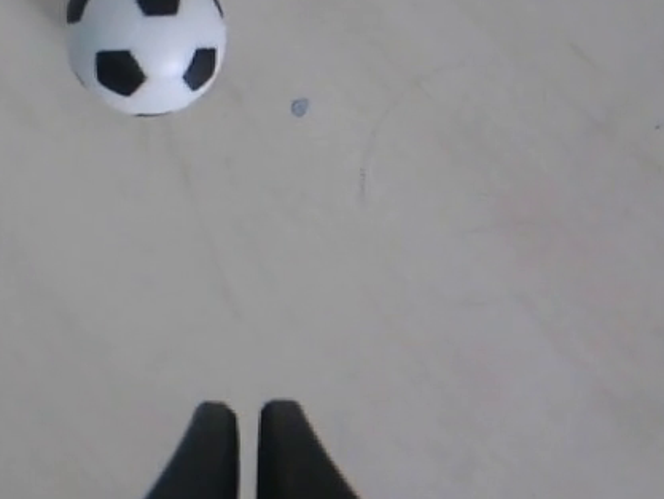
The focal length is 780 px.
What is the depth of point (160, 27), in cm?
15.9
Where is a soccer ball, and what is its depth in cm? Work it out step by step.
Position in the image: (147, 47)
Edge pixels: (69, 33), (225, 33)
Span in the image = 225 − 69 = 156 px
Actual span ≈ 3.3 cm
Depth = focal length × actual span / span in the image = 780 × 3.3 / 156 = 16.5 cm
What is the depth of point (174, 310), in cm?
19.3
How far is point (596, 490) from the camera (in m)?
0.200
